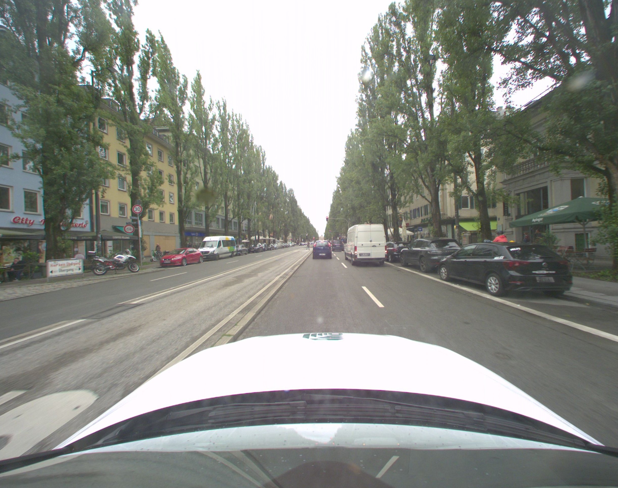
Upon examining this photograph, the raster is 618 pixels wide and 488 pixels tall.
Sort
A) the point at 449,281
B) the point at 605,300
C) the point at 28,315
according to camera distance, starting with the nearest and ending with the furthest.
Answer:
the point at 605,300 → the point at 28,315 → the point at 449,281

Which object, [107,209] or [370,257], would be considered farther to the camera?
[107,209]

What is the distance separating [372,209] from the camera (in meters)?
31.4

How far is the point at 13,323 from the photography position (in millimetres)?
5581

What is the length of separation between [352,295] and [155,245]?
34390mm

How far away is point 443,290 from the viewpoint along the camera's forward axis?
281 inches

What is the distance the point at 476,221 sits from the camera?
14.4 meters

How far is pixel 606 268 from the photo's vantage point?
26.3 ft

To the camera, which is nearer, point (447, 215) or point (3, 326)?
point (3, 326)

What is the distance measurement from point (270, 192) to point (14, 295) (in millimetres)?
62769

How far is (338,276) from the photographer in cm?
1074

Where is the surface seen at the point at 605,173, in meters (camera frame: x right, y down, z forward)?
(9.82, -2.29, 7.60)

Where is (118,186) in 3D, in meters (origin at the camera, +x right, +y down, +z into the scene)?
(-21.26, -6.35, 28.32)

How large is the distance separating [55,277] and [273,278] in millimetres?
10962

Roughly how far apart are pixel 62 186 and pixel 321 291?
56.8ft

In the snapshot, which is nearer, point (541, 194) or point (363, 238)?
point (363, 238)

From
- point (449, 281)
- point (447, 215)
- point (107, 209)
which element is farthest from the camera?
point (447, 215)

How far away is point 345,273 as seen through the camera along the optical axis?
11580 millimetres

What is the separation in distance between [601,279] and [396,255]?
9.43 m

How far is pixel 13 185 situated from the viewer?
18.7m

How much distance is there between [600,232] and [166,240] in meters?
41.0

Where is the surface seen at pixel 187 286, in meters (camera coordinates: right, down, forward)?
(-4.15, 1.42, 8.58)

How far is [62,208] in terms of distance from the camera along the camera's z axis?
49.9 ft
